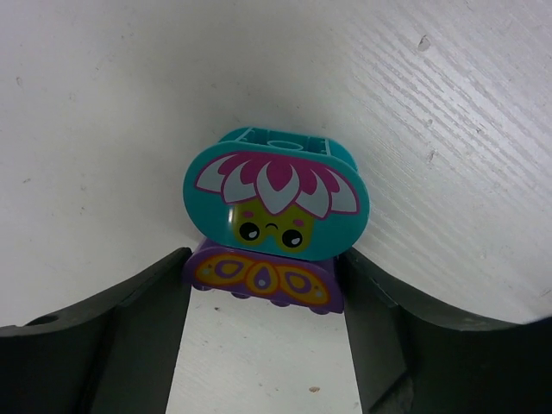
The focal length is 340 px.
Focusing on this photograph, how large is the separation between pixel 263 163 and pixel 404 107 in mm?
59

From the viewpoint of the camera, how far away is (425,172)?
5.26 inches

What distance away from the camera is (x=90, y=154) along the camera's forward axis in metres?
0.149

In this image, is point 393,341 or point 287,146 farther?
point 287,146

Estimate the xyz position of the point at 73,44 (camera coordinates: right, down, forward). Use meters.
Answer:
(-0.080, -0.065, 0.133)

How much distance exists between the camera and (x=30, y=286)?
183mm

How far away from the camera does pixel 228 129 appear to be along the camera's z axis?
0.137 metres

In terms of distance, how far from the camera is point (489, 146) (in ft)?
0.416

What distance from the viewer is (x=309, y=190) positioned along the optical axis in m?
0.111

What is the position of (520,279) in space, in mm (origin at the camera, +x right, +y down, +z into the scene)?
(105, 30, 145)

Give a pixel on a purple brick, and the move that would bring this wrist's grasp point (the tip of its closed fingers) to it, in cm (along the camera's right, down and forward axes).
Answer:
(263, 282), offset (0.0, 0.8, -2.4)

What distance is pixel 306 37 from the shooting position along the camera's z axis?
0.398ft

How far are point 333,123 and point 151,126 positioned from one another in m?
0.075

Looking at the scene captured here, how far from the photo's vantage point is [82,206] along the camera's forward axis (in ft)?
0.525

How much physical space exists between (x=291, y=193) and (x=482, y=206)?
8.1 centimetres

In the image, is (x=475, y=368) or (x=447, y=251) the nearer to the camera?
(x=475, y=368)

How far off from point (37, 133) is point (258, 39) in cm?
10.6

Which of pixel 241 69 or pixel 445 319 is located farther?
pixel 241 69
